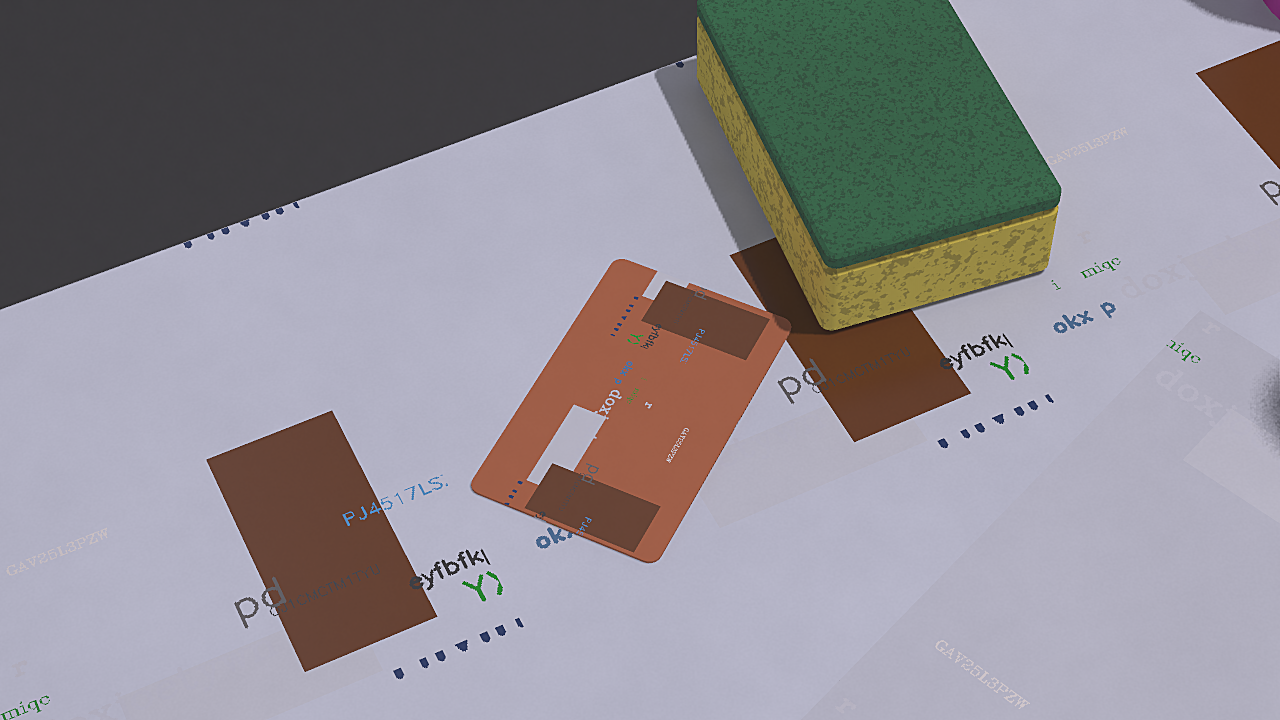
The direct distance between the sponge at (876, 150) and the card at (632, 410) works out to 10 cm.
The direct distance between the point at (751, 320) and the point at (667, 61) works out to 97 cm.
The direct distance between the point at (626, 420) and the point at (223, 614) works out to 12 cm.
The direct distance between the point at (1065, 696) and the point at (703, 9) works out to 22 cm.
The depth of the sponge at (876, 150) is 65 cm.
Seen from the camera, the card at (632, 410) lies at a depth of 64 cm.
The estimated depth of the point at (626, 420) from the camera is 64 cm.
